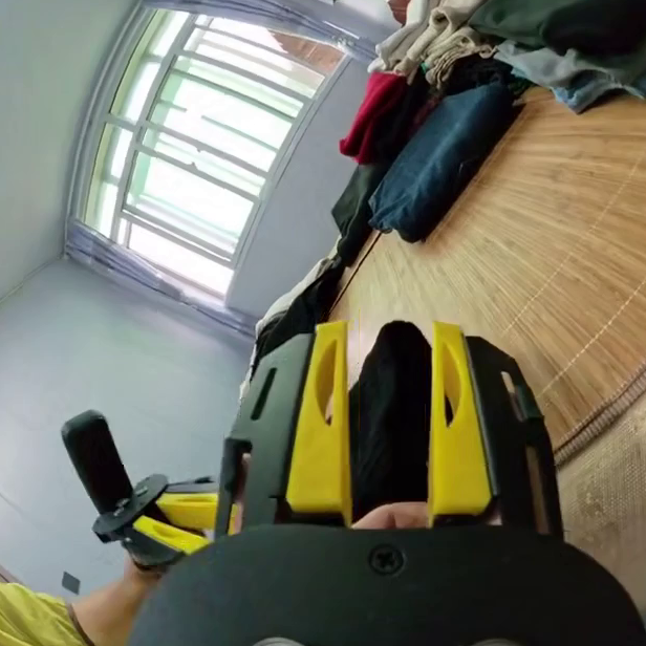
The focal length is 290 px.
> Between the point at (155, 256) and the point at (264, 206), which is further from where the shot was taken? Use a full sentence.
Comparing the point at (264, 206) with the point at (155, 256), the object at greater depth is the point at (155, 256).
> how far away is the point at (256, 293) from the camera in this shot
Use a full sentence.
In camera coordinates, the point at (256, 293) has a depth of 9.4 feet.
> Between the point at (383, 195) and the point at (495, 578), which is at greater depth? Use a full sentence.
As for the point at (383, 195) and the point at (495, 578), the farther away is the point at (383, 195).
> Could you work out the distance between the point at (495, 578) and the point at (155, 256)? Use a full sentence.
The point at (495, 578) and the point at (155, 256) are 11.3 feet apart.
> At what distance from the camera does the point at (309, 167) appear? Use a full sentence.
In this image, the depth of the point at (309, 167) is roughly 7.1 feet.
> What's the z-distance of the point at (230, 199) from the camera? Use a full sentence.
Judging by eye, the point at (230, 199) is 8.4 feet from the camera.
